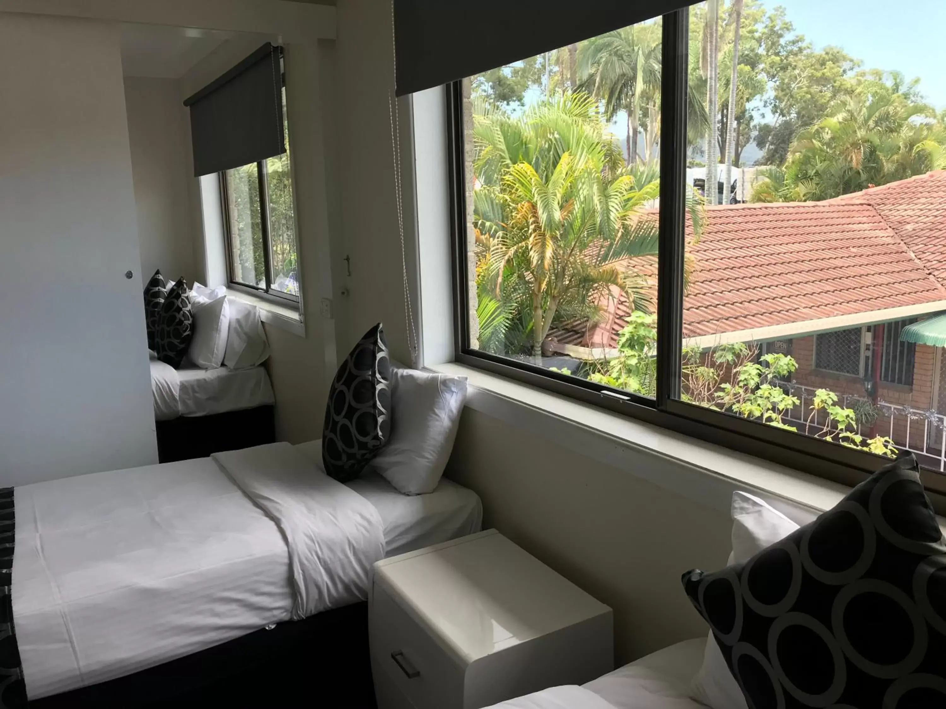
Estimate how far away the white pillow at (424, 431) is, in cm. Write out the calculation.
Endpoints: (435, 373), (406, 495)
Real span ≈ 39.1 cm
Apparent span = √((435 - 406)² + (495 - 373)²) = 125 px
Focal length ≈ 760 px
Depth = focal length · real span / apparent span = 760 · 39.1 / 125 = 237.7 cm
